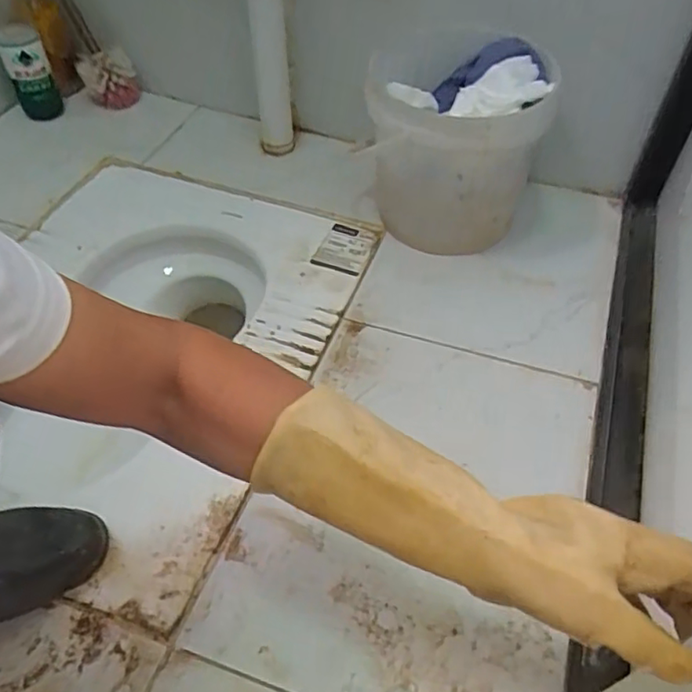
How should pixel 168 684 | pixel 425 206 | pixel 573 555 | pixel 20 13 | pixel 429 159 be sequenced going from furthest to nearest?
pixel 20 13 → pixel 425 206 → pixel 429 159 → pixel 168 684 → pixel 573 555

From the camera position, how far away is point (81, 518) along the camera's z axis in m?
0.583

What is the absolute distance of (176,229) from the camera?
0.977 metres

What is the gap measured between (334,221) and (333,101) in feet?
0.751

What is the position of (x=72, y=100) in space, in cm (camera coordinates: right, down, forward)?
(-50.6, -45.5, 114.8)

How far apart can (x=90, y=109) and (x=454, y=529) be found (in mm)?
1134

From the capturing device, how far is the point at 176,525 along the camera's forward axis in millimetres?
601

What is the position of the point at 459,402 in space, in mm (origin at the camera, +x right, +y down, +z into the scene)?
(141, 70, 747)

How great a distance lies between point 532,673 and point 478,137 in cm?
55.9

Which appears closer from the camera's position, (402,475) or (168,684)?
(402,475)

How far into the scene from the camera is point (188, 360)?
1.139 feet

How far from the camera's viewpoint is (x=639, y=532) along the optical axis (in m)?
0.307

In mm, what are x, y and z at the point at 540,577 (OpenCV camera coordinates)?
(95, 113, 291)

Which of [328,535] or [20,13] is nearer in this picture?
[328,535]

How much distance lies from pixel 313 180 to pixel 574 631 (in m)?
0.918

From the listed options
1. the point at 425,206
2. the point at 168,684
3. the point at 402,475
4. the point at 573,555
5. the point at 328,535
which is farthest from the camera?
the point at 425,206

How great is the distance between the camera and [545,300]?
0.786 metres

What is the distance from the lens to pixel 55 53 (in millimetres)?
1103

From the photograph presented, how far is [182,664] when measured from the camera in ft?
1.684

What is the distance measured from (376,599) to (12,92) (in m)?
1.028

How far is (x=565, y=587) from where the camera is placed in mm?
286

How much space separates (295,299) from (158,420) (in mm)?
475
